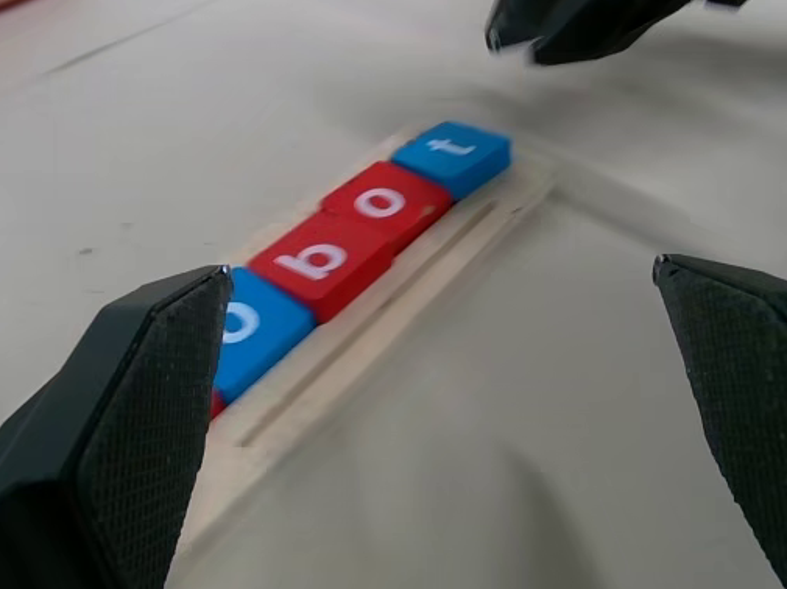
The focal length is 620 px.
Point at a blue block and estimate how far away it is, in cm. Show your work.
Location: (458, 155)
Edge pixels: (424, 134), (495, 176)
Size in the image = √((495 − 424)² + (176 − 134)²) = 82 px
Physical size ≈ 2.9 cm
Depth = focal length × physical size / size in the image = 620 × 2.9 / 82 = 21.9 cm
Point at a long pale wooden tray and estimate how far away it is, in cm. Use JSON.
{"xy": [261, 427], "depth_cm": 14.1}
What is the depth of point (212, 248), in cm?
19.6
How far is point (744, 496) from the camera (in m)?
0.079
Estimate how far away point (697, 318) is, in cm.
9.0
